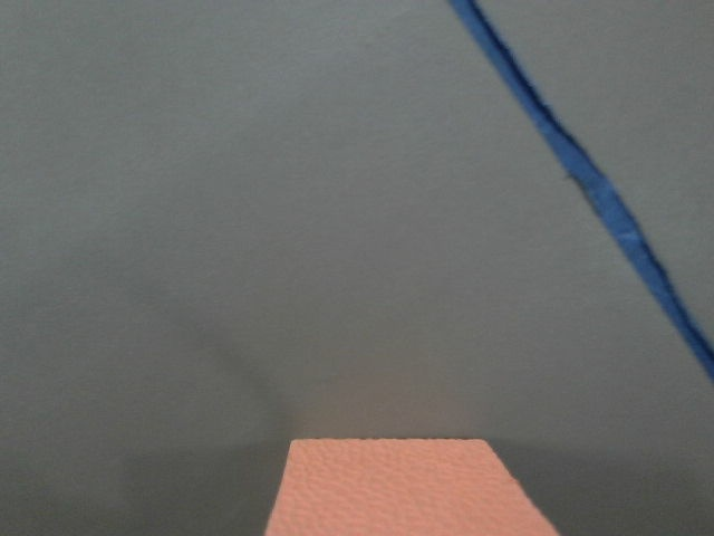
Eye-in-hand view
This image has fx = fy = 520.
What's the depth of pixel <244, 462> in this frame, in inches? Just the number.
6.9
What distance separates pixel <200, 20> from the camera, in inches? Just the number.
6.7
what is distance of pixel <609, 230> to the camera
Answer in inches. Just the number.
7.2
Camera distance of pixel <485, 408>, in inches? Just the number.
7.2
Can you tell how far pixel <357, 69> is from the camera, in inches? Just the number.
6.9
